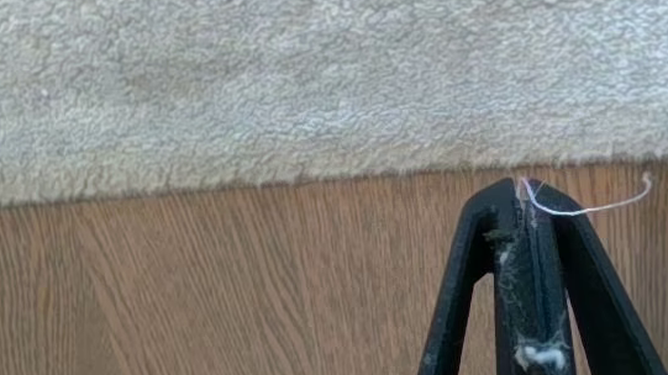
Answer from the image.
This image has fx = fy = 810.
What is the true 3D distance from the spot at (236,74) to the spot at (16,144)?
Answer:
~136 mm
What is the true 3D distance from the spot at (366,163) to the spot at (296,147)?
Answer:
~38 mm
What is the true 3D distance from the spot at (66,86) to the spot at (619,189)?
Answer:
~309 mm
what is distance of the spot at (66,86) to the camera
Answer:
~468 mm
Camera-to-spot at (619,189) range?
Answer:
~435 mm
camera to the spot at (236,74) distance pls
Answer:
~446 mm
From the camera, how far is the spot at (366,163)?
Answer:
~449 mm
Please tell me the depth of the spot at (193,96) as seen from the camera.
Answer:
~455 mm
